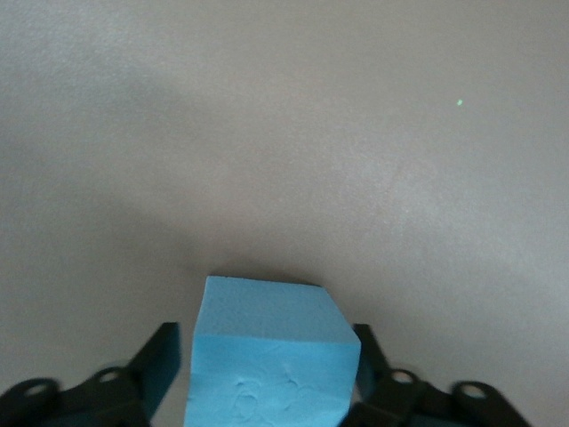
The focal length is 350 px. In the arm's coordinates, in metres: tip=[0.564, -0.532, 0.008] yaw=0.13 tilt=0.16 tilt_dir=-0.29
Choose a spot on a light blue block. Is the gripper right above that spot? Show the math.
Light blue block: at (271, 356)
Spot straight below the gripper: (265, 347)
Gap right in the picture ≈ -0.001 m
Gap up in the picture ≈ 0.022 m (measured in the arm's xy plane; from this camera angle, the point appears below the landing spot)
Picture right, in the arm's axes = (cos(yaw), sin(yaw)) = (cos(0.13), sin(0.13)) = (0.992, 0.130)
Picture up, in the arm's axes = (-sin(yaw), cos(yaw)) = (-0.130, 0.992)
Move = gap right * picture right + gap up * picture up = -0.001 * (0.992, 0.130) + 0.022 * (-0.130, 0.992) = (-0.004, 0.022) m
Target = tip + move = (0.564, -0.532) + (-0.004, 0.022) = (0.560, -0.510) m
Distance to move = sqrt((-0.004)^2 + 0.022^2) = 0.022 m
Lined up (within 0.02 m)? 0.022 >= 0.02, so no
